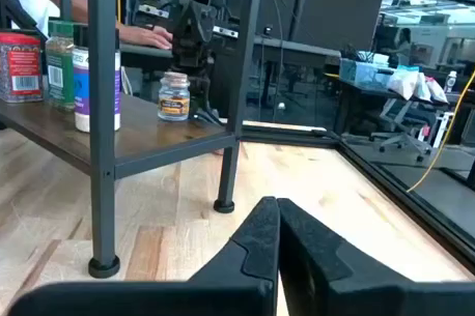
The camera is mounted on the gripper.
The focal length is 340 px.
Q1. In the direction the fingers point, how far is the green-lidded jar at x=60, y=28 ahead of the jaws? Use mm.
A1. 359

Q2. The green-lidded jar at x=60, y=28 - up or down from the gripper axis in the wrist image?
A2. up

Q3. Align with the green-lidded jar at x=60, y=28: left or right?
A3. left

